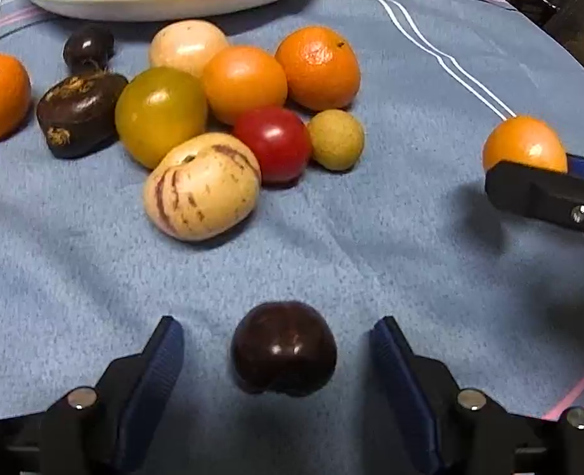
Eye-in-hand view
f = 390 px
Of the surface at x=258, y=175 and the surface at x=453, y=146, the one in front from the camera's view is the surface at x=258, y=175.
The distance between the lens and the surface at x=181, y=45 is 167 mm.
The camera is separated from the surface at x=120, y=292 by 124 mm.
